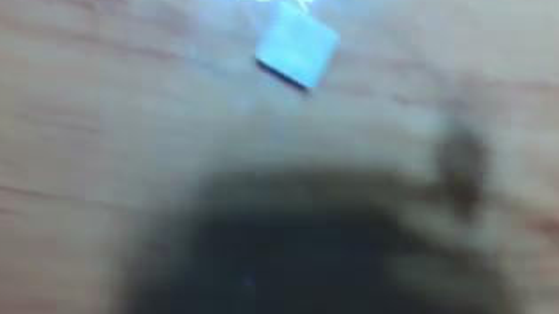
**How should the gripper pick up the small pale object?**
Line the jaws up with two opposite sides of it and close gently.

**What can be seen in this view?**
A small pale block-like object on a light wood-grain surface, with a large blurry dark shape and a smaller dark blur nearby.

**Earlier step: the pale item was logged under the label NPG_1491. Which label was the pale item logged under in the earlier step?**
NPG_1491

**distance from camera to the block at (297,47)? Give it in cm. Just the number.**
39.6

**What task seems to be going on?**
Possibly reaching for a small block

